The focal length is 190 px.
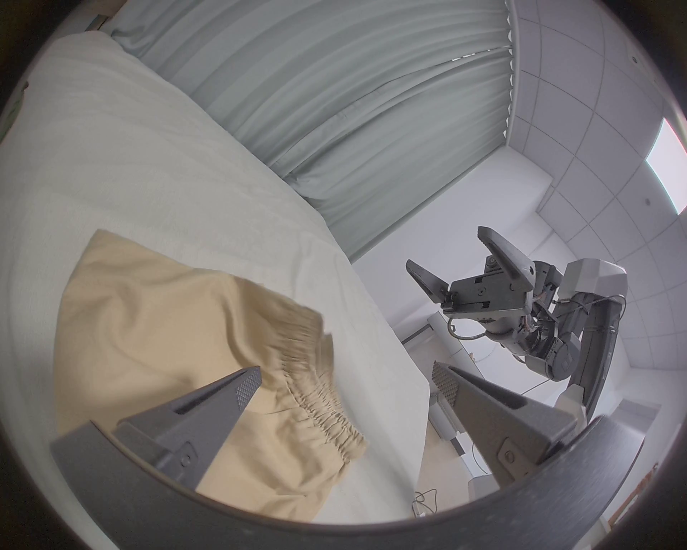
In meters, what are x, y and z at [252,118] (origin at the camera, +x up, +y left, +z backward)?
(0.830, 0.481, -0.733)

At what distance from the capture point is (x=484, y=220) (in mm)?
1713

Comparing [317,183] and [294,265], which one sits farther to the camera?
[317,183]

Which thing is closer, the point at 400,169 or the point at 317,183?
the point at 317,183

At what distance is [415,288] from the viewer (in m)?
2.021

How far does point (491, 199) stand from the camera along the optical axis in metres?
1.689

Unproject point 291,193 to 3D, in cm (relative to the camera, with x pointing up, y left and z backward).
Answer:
(50.8, 31.6, -106.3)

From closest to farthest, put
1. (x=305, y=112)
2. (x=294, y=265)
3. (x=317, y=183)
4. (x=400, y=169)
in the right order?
(x=294, y=265) → (x=305, y=112) → (x=317, y=183) → (x=400, y=169)

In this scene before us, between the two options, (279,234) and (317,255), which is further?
(317,255)

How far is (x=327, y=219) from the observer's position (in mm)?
1568

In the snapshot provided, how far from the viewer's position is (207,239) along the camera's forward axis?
23.2 centimetres

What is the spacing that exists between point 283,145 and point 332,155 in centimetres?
33.3

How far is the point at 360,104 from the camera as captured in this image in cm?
87.8

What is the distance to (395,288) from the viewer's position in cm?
205.2

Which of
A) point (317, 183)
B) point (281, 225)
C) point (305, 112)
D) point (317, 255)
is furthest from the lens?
point (317, 183)

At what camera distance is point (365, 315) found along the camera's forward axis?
0.683 m

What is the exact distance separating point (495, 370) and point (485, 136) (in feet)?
8.861

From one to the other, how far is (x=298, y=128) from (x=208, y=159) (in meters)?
0.806

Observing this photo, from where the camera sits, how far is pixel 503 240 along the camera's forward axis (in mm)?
119

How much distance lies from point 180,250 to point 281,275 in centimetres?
19.3

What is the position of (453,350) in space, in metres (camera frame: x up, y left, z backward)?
(-0.852, -1.263, -1.863)

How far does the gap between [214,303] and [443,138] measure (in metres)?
1.976

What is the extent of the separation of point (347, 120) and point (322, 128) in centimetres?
16.8
